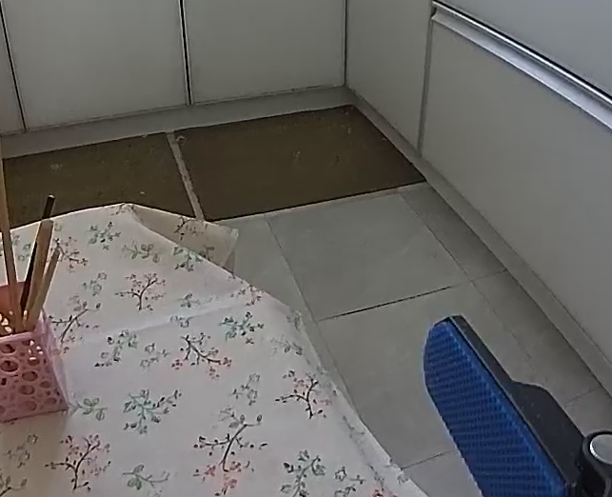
[INFO] more remote of the point at (604, 254) and the point at (113, 90): The point at (113, 90)
[INFO] depth to the point at (524, 471): 8.4 centimeters
[INFO] distance camera to the point at (125, 56): 123.8 centimeters
